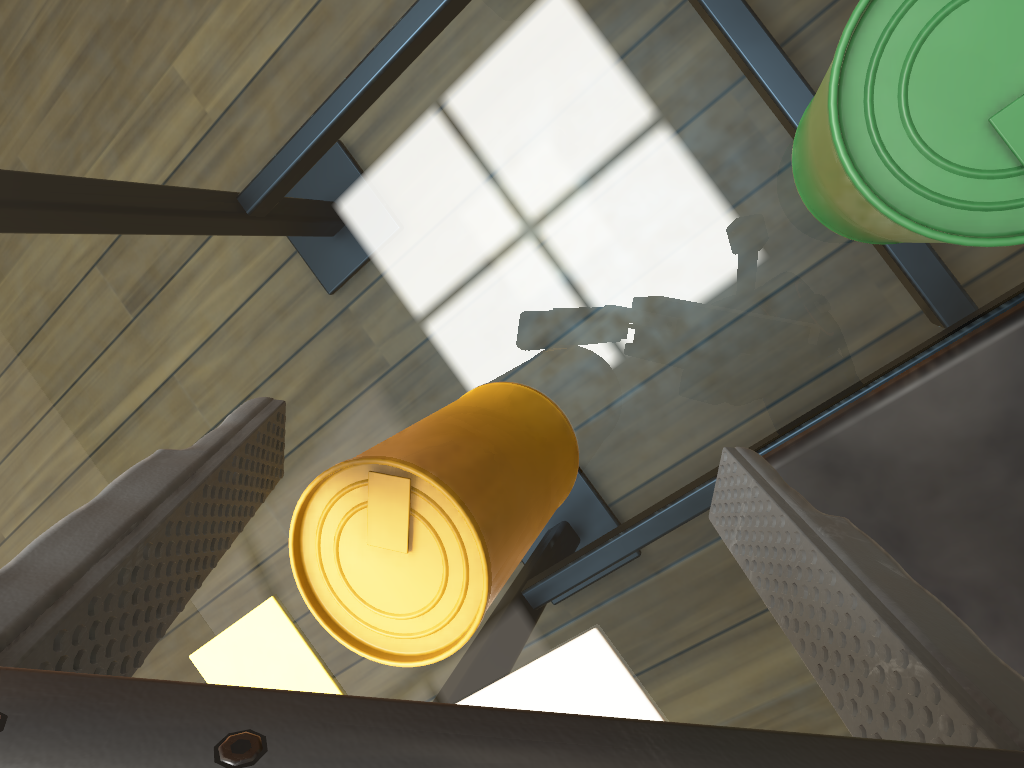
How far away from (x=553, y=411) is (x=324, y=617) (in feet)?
0.42

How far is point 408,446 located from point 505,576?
0.05 metres

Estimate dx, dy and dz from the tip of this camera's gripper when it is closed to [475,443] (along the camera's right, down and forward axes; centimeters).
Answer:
(-1.0, -0.3, 2.8)

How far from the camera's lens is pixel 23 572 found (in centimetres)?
10.5

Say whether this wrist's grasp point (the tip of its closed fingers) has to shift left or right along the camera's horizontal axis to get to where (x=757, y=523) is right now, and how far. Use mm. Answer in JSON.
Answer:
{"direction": "right", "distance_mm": 65}

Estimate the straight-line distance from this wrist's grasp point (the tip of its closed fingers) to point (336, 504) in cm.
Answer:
5.5

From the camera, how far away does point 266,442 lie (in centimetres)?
18.3

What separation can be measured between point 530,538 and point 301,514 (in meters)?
0.08

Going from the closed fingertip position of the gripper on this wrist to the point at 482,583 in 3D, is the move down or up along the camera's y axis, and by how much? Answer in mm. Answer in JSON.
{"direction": "down", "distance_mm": 36}

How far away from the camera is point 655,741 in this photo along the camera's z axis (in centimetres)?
7.2

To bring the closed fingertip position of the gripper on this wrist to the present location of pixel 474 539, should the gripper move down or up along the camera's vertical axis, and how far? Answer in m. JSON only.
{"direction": "down", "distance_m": 0.022}

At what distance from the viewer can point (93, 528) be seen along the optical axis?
0.390 ft

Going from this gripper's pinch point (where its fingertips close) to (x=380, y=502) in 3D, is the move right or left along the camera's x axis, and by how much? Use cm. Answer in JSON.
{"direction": "left", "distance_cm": 3.7}

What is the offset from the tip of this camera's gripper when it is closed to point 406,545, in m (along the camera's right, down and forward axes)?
(-0.029, 0.026, 0.001)

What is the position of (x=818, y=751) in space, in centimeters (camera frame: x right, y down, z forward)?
(3.3, 3.9, 7.4)

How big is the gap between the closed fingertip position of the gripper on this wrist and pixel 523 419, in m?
0.07

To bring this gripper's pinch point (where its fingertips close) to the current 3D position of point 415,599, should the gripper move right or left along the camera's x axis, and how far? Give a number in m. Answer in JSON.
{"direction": "left", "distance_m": 0.027}

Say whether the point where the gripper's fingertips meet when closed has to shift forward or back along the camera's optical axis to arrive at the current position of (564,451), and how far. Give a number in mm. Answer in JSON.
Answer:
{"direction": "forward", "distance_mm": 84}

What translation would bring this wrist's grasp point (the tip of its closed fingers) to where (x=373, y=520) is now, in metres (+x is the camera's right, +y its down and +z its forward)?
(-0.039, 0.018, 0.003)

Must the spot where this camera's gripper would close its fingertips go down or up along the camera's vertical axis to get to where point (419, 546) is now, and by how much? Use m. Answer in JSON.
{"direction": "down", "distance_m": 0.026}
